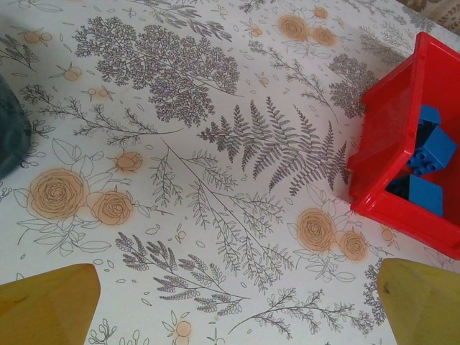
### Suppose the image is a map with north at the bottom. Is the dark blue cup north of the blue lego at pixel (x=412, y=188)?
No.

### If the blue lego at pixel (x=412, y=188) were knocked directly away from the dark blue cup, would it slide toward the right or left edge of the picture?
Right.

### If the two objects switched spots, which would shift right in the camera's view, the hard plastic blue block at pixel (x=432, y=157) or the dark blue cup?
The dark blue cup.

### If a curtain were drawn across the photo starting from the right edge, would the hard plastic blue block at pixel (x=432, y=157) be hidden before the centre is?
Yes.

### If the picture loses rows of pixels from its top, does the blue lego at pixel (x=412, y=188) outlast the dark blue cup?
Yes.

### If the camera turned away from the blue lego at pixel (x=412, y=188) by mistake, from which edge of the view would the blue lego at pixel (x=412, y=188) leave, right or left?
Right.

